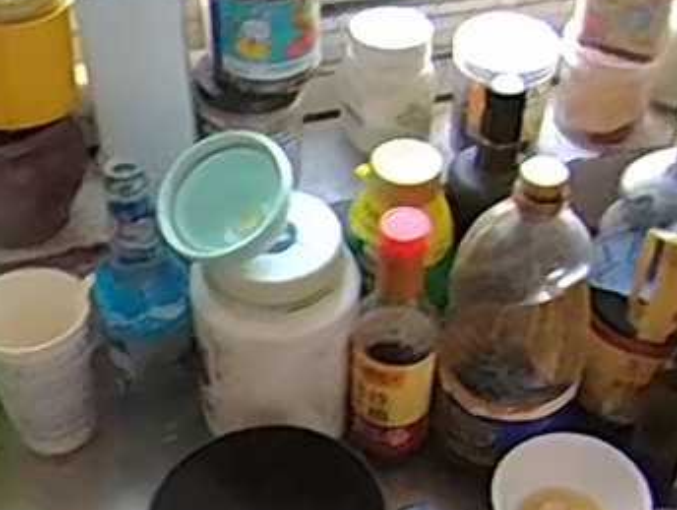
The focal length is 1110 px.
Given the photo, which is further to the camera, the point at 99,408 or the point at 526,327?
the point at 99,408

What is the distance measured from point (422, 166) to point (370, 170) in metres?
0.042

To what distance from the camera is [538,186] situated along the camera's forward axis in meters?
0.728

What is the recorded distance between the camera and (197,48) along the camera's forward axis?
0.885 m

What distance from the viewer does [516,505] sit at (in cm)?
85.6

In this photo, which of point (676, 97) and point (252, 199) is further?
point (676, 97)

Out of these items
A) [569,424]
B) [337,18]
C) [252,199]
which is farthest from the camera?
[337,18]

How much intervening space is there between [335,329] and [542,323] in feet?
0.492

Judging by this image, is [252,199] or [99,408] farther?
[99,408]

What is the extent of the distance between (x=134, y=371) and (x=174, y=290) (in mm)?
78

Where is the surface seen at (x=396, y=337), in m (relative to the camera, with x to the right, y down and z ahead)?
(0.043, 0.061, 0.817)

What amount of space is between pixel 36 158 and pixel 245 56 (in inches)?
6.72

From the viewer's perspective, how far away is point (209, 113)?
2.828 ft

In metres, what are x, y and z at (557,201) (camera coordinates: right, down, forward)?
(0.146, -0.035, 0.734)

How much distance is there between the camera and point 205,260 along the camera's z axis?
783mm

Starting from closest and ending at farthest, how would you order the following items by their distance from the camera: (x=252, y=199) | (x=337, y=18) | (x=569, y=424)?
(x=252, y=199) → (x=569, y=424) → (x=337, y=18)

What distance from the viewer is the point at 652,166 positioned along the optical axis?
2.482 feet

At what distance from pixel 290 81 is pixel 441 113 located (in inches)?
6.44

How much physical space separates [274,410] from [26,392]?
0.183 meters

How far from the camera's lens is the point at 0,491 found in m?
0.907

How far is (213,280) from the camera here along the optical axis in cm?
79.0

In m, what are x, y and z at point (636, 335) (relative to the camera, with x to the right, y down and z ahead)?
(0.226, 0.061, 0.826)

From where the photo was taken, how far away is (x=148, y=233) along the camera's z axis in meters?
0.774
